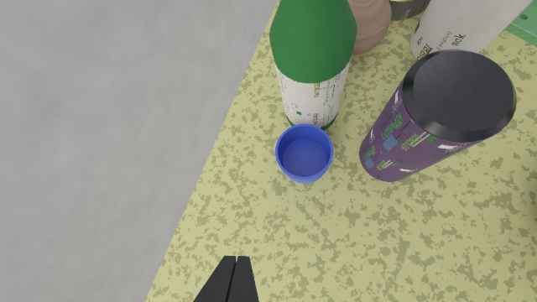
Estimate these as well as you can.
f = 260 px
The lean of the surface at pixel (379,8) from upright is 52°.
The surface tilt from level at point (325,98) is 90°.
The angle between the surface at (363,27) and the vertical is 38°.
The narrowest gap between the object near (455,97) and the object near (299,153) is 28 millimeters.
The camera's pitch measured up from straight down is 18°.
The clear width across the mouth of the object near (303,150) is 48 millimeters.
